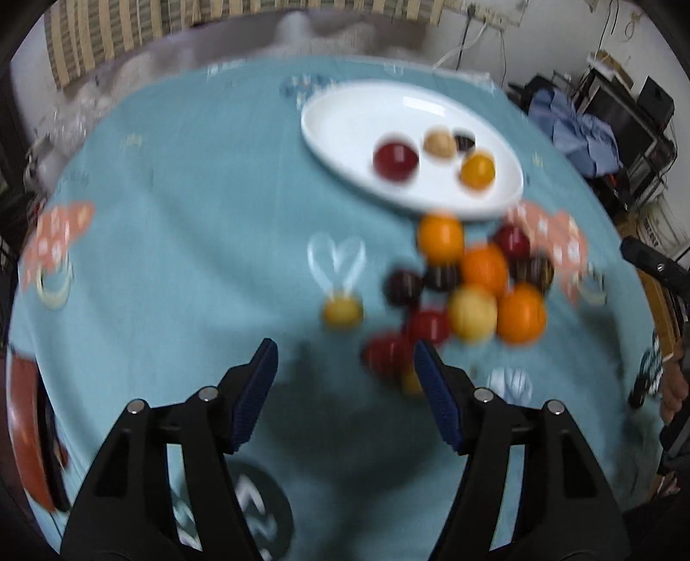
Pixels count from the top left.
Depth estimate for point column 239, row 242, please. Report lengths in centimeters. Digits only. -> 19
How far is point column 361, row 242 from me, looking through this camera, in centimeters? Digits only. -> 20
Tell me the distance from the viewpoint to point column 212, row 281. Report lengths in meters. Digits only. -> 0.17
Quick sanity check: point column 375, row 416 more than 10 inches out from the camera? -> no
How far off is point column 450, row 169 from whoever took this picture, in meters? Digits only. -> 0.26
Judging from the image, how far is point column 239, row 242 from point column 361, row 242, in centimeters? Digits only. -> 10
